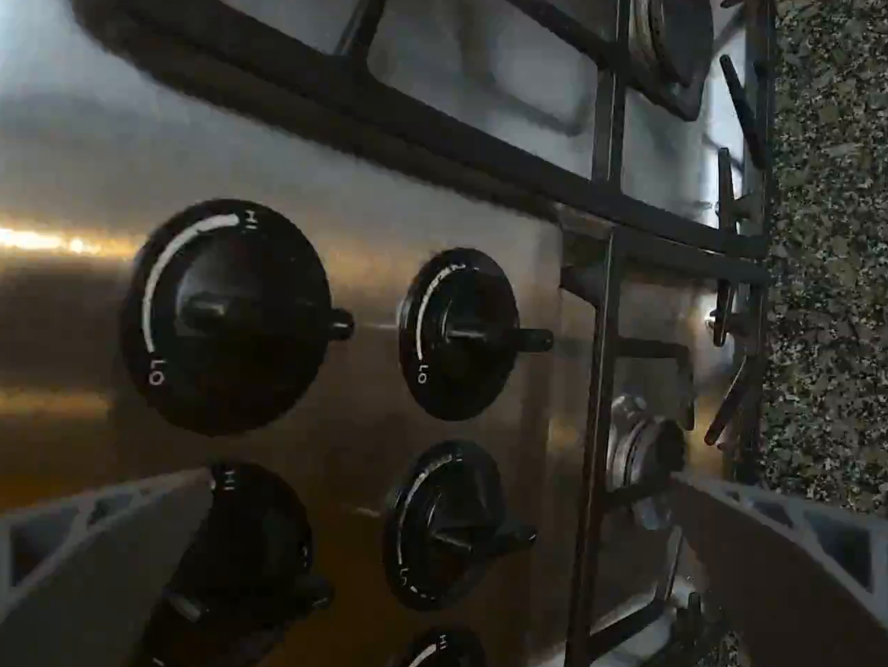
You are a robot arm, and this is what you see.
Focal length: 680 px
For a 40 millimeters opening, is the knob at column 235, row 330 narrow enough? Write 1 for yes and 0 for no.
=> 0
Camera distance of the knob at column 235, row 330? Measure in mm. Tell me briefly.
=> Close to 191 millimeters.
